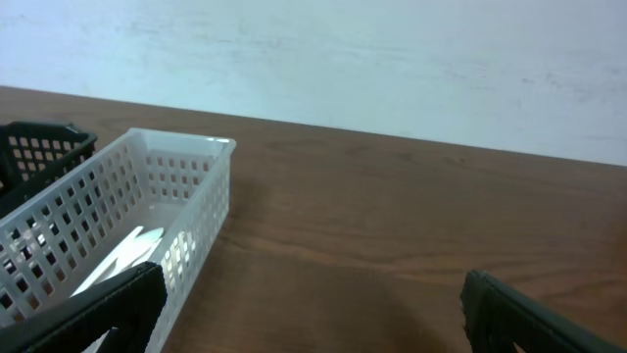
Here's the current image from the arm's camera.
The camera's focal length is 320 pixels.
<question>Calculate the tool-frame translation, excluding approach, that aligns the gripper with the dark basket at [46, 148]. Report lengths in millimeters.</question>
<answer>left by 291 millimeters and down by 46 millimeters</answer>
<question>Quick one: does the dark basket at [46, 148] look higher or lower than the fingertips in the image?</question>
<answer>higher</answer>
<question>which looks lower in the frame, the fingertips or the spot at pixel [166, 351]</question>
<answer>the spot at pixel [166, 351]</answer>
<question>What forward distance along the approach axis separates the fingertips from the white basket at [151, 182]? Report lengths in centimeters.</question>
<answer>25.9 centimeters</answer>
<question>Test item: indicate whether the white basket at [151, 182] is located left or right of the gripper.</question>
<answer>left</answer>
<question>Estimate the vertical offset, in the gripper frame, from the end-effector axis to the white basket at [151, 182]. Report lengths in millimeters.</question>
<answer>down by 91 millimeters</answer>
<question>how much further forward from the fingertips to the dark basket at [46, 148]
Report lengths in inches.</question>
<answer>9.9 inches</answer>
